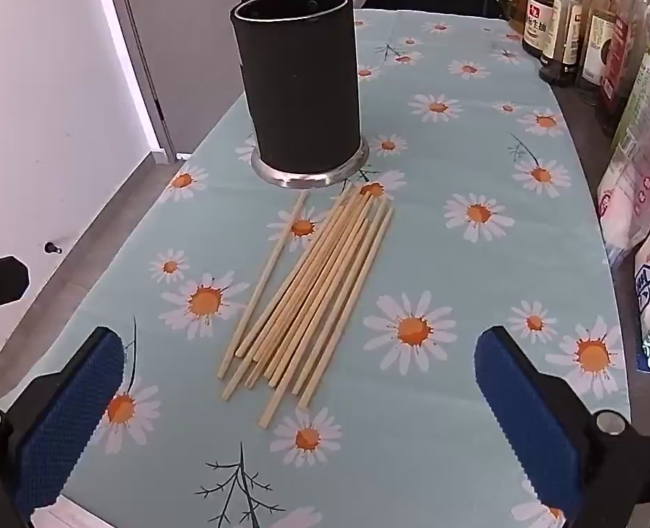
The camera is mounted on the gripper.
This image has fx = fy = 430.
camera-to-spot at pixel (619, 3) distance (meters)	0.35
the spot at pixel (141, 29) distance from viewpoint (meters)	1.43
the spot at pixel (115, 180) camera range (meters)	1.72
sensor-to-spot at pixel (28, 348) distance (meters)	1.26
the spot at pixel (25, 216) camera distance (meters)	1.28
